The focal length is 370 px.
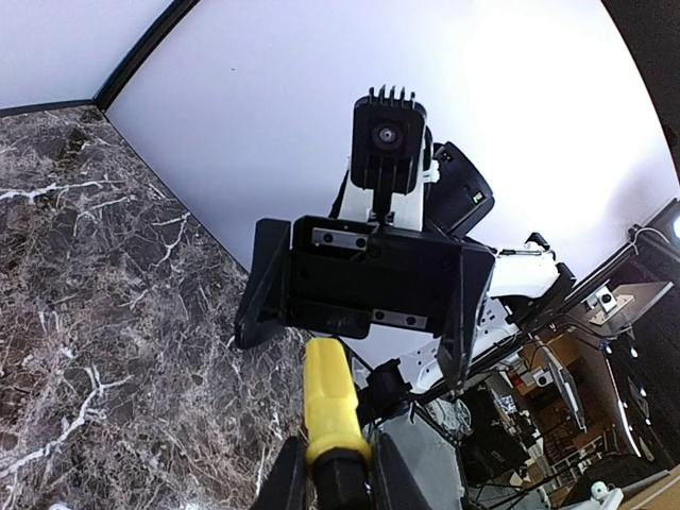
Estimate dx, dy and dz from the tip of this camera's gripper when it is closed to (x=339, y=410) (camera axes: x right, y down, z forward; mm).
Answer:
(0, -9, 8)

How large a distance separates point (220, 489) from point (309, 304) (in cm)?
27.3

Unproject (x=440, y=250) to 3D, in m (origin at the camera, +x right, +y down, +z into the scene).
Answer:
(0.059, -0.003, 0.193)

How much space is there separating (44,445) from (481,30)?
0.848 metres

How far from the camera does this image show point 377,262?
0.204 meters

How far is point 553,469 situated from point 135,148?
16.091 feet

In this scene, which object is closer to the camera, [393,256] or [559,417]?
[393,256]

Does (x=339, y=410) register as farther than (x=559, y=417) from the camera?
No

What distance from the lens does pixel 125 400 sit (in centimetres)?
31.3

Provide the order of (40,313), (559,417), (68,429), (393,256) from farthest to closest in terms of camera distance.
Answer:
1. (559,417)
2. (40,313)
3. (68,429)
4. (393,256)

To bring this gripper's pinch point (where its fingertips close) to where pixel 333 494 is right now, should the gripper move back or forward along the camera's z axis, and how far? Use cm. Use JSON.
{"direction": "back", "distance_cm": 2.2}

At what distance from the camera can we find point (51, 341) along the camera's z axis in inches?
10.90

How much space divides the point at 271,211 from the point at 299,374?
31.4 centimetres

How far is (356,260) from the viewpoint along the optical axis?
215 millimetres

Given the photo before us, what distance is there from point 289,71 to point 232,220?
31.3 cm

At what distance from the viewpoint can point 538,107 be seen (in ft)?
1.950

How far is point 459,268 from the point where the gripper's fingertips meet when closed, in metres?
0.116

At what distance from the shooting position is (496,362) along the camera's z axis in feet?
2.593

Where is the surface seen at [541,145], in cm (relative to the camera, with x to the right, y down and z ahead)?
(41.9, -22.2, 62.2)

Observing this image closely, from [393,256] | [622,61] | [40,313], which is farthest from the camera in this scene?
[622,61]

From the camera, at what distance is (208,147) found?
66.3 centimetres

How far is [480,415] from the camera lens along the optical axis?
2991mm

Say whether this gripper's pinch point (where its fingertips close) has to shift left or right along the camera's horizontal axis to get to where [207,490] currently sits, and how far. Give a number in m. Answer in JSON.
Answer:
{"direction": "left", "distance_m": 0.133}

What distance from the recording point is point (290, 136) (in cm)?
65.1

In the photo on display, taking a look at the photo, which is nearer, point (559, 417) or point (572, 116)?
point (572, 116)

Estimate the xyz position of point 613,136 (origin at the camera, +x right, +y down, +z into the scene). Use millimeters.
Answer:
(609, -259, 594)

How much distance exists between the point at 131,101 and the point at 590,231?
1.033m
